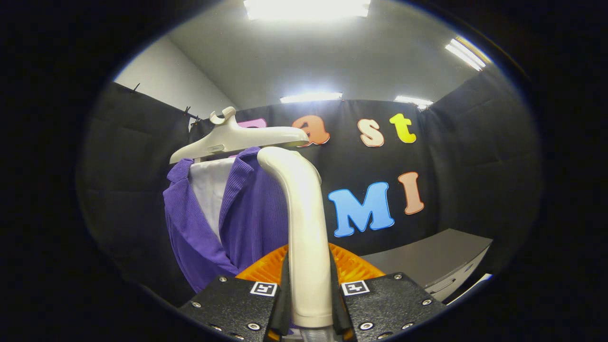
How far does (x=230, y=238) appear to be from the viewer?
24.8cm

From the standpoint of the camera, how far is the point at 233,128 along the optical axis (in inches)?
12.82

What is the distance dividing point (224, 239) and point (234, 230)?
0.113ft

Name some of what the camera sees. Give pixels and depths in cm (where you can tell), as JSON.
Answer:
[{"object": "purple shirt", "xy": [247, 218], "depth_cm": 25.0}, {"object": "grey table", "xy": [437, 259]}, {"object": "cream hanger", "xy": [237, 137]}, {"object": "garment steamer", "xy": [306, 228], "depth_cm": 10.8}]

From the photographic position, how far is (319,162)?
0.861 meters

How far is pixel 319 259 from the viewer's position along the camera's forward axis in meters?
0.092

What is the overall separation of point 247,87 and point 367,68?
2166mm

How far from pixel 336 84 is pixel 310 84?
18.87 inches

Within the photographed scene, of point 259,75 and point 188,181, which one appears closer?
point 188,181

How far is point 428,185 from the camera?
2.683ft

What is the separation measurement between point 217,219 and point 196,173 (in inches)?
5.03

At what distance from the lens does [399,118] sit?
0.918 m

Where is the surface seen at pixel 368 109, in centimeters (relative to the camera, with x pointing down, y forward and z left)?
(-53.8, 93.9, -41.8)

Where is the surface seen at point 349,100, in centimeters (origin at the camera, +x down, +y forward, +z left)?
(-62.5, 95.8, -28.7)

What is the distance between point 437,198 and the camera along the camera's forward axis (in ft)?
2.555

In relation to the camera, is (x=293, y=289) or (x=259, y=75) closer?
(x=293, y=289)

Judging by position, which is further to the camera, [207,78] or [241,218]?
[207,78]

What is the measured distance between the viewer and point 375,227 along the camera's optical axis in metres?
0.776
